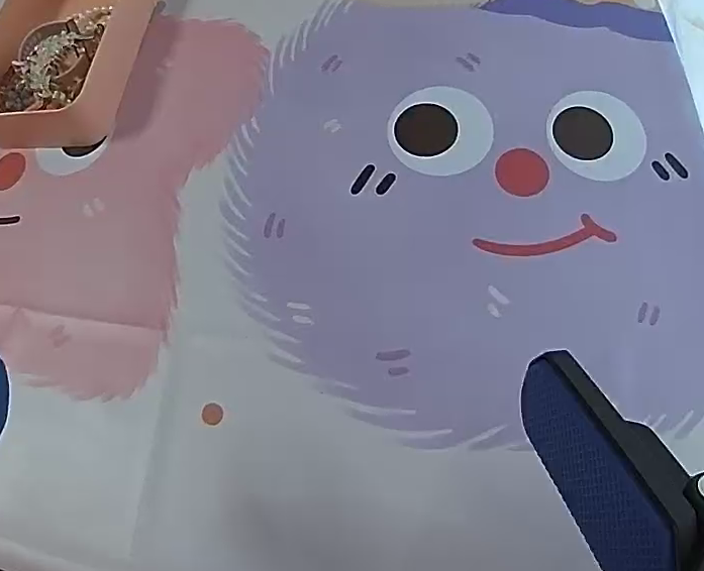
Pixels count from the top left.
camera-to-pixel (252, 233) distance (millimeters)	376
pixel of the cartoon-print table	(290, 300)
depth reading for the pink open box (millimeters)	423
